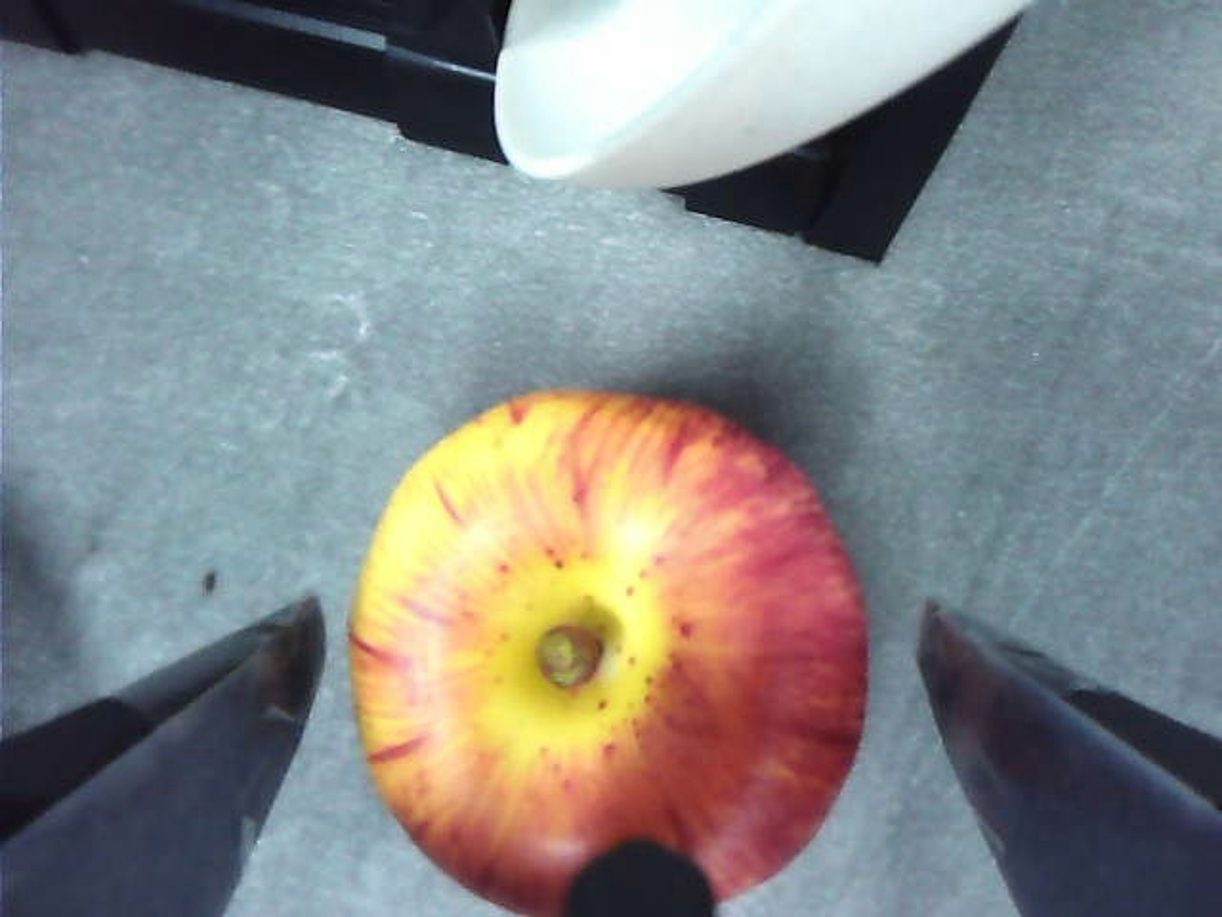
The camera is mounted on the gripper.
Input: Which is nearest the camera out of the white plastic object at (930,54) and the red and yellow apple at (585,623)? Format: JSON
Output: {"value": "white plastic object"}
